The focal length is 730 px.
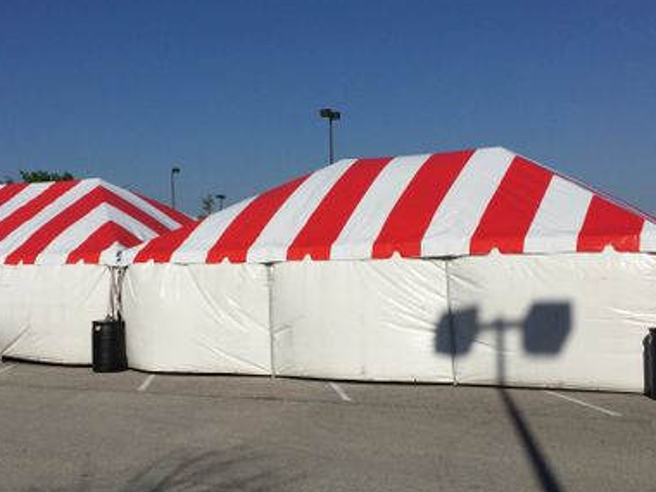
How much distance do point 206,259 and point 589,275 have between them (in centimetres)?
554

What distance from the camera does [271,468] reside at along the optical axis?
20.4 feet

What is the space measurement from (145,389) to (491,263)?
5182 millimetres

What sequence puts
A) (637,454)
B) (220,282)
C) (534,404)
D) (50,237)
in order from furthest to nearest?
(50,237), (220,282), (534,404), (637,454)

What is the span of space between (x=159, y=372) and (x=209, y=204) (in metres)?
45.8

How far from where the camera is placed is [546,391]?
32.1ft

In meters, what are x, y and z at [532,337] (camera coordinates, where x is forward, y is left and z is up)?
(9.90, -2.71, -1.22)

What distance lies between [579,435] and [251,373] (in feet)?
17.9

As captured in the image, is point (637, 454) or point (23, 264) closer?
point (637, 454)

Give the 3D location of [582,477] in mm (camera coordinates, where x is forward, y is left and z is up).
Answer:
(5903, -2017, -1840)

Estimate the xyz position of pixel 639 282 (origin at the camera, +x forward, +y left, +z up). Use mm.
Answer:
(9468, -3911, -463)

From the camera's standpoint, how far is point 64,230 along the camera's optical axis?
14.0 m

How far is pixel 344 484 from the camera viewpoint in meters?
5.80

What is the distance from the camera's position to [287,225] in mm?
11567

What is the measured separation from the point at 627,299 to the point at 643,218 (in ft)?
3.85

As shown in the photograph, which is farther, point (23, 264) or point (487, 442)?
point (23, 264)

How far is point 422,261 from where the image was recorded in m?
10.3

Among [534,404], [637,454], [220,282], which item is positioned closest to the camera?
[637,454]

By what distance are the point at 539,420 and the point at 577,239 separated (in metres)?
2.69

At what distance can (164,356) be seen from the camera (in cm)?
1175

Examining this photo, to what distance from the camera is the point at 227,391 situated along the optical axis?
10194 mm

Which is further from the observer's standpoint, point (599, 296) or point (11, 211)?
point (11, 211)

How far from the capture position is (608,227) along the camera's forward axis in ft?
32.0
